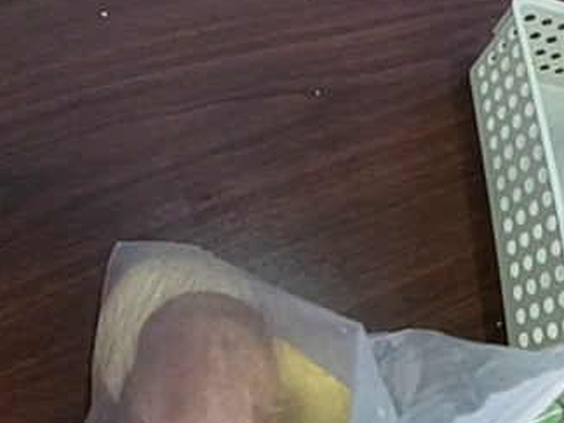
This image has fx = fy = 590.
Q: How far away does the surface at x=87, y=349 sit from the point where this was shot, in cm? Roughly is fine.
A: 30 cm
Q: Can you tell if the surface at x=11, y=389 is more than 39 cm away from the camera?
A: No
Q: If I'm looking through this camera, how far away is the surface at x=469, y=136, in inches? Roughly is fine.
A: 16 in
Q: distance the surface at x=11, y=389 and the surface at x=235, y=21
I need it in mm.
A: 268 mm
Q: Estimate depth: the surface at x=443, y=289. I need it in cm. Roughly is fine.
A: 35 cm
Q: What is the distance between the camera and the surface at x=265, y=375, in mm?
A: 203 mm
